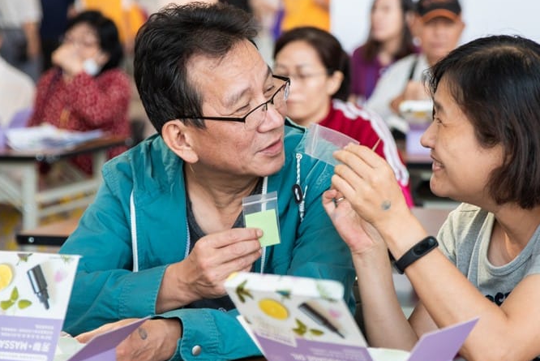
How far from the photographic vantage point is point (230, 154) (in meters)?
2.01

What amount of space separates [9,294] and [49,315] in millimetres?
78

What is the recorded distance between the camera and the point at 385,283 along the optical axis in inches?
71.6

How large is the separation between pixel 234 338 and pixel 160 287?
22 cm

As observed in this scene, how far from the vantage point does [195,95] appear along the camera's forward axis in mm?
2018

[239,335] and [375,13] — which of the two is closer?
[239,335]

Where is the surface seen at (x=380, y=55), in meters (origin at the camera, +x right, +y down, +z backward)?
(0.67, -0.76, -6.17)

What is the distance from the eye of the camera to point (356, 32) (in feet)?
20.4

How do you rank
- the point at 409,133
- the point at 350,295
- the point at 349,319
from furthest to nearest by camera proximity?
the point at 409,133, the point at 350,295, the point at 349,319

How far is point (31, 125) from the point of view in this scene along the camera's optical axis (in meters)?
5.49

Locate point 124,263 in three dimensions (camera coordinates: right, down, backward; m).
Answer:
(-0.30, 0.17, -2.12)

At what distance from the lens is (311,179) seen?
2065 mm

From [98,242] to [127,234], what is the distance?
0.07 meters

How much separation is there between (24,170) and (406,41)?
2624 millimetres

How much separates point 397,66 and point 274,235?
3.99 m

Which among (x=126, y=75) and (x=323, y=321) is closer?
(x=323, y=321)

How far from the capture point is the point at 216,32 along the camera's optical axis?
202 cm

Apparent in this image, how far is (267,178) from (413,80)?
3.45 m

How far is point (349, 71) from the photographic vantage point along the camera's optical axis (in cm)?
434

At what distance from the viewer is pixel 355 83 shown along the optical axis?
629 centimetres

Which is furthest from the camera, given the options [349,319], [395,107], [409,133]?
[395,107]

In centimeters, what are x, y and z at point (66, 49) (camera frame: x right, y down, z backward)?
(-109, -70, -549)

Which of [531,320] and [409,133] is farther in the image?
[409,133]
